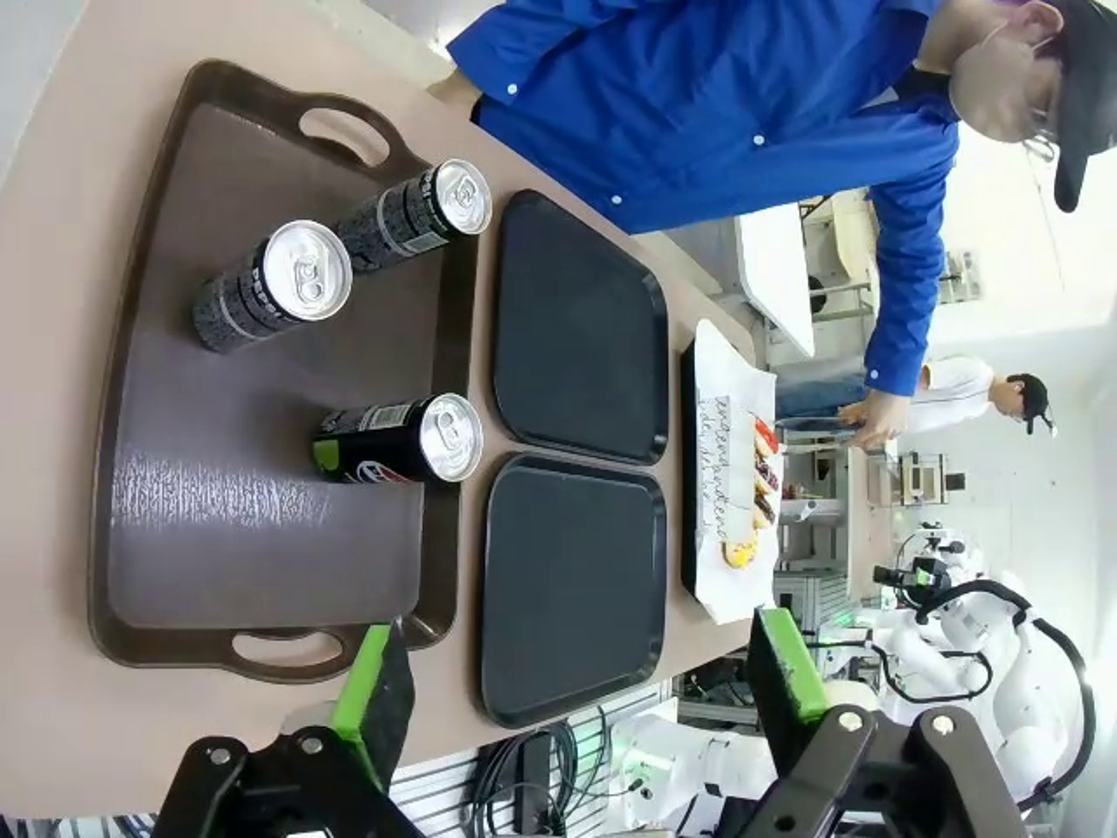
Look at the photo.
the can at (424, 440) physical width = 4.6 cm.
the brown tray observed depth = 36.1 cm.
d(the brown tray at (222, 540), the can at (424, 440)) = 15.4 cm.
